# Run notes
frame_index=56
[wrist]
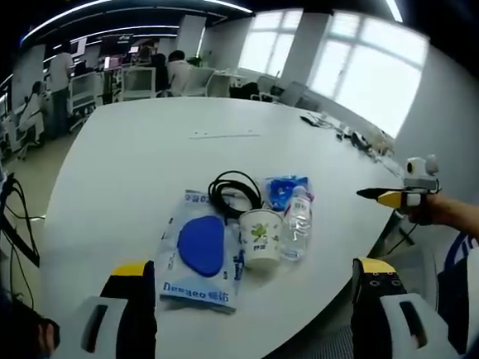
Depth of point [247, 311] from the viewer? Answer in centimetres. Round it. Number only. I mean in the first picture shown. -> 19
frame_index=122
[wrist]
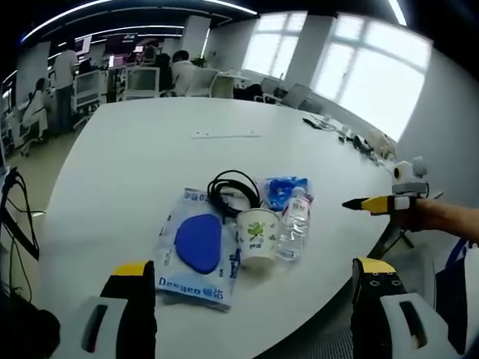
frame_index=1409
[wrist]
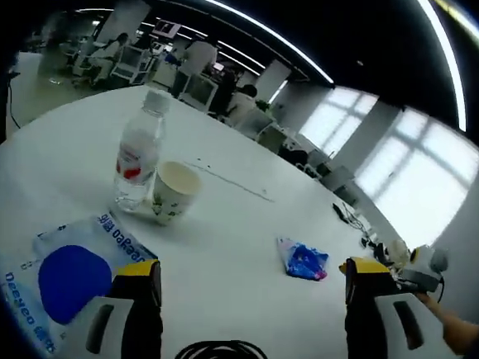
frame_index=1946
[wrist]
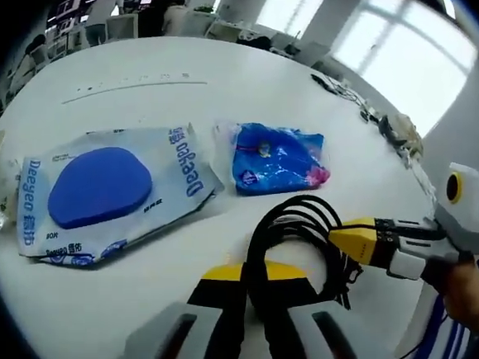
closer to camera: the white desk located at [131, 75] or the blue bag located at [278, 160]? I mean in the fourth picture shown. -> blue bag
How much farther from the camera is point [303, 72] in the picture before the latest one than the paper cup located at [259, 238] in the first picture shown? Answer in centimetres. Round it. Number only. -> 417
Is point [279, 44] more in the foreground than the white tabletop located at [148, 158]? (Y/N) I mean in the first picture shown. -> N.
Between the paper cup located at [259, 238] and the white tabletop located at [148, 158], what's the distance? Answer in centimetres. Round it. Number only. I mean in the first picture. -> 36
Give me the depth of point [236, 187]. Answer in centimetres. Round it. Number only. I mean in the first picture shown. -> 37
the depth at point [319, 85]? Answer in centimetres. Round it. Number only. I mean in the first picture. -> 237
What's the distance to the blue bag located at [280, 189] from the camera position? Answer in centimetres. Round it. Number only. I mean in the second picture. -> 40
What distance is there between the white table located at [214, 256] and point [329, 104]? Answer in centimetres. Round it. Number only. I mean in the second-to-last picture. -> 453
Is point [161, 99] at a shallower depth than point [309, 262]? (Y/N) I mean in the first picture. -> N.
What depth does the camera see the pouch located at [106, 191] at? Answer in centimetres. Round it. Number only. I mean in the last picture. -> 11
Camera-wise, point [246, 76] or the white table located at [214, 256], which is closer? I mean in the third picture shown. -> white table located at [214, 256]
